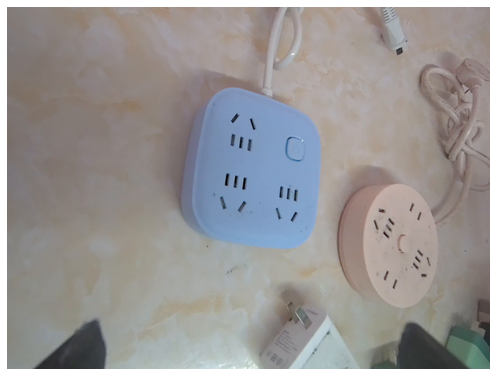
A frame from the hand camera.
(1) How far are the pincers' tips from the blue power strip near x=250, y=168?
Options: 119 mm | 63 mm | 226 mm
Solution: 119 mm
